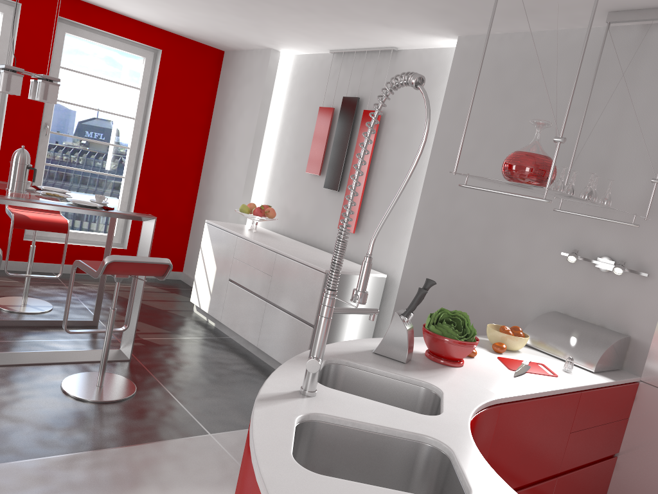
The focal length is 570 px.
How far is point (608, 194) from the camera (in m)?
2.668
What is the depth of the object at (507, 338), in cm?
276.6
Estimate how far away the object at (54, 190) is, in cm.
394.6
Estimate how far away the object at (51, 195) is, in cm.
368.1
